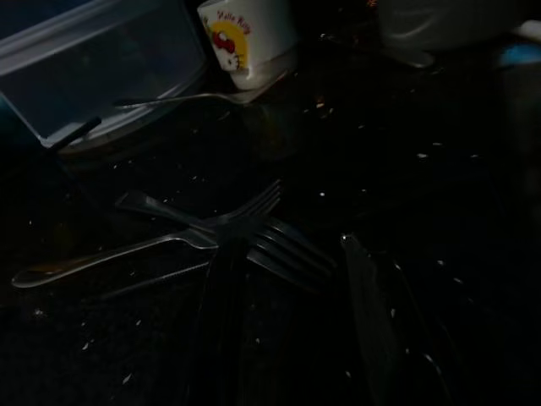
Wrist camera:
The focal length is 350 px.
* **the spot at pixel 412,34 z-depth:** 26.7 centimetres
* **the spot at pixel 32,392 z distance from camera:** 14.5 centimetres
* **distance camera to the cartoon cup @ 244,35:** 30.0 centimetres
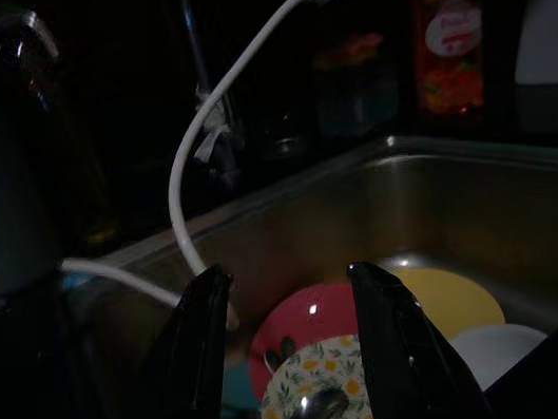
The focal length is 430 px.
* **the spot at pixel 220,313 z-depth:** 9.3 centimetres
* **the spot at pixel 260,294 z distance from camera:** 58.5 centimetres
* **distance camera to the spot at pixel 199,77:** 54.7 centimetres
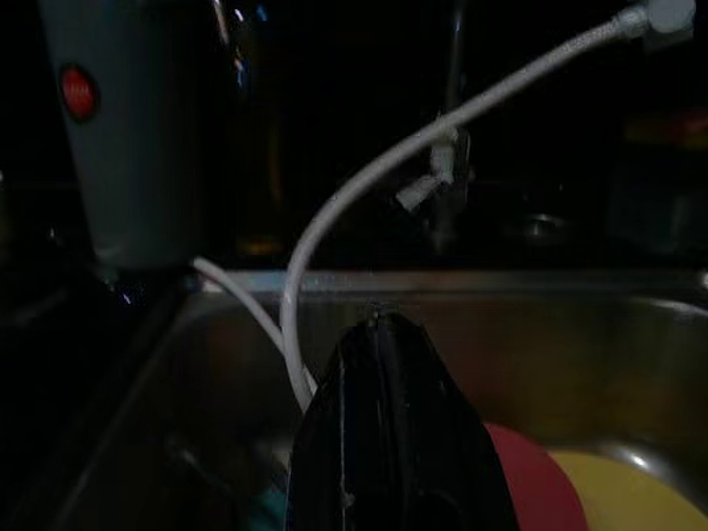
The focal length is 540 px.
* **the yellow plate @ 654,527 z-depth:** 48.2 centimetres
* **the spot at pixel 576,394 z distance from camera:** 54.6 centimetres
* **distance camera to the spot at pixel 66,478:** 27.8 centimetres
